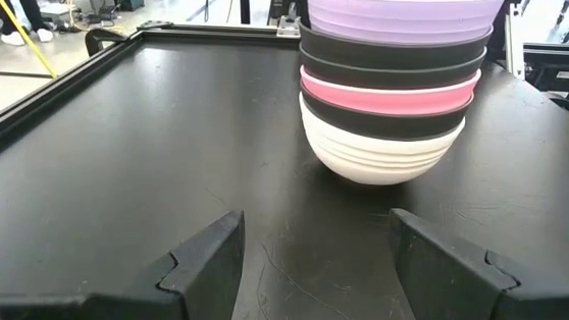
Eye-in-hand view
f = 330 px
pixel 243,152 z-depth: 15 in
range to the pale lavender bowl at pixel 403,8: 7 in
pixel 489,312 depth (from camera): 2 in
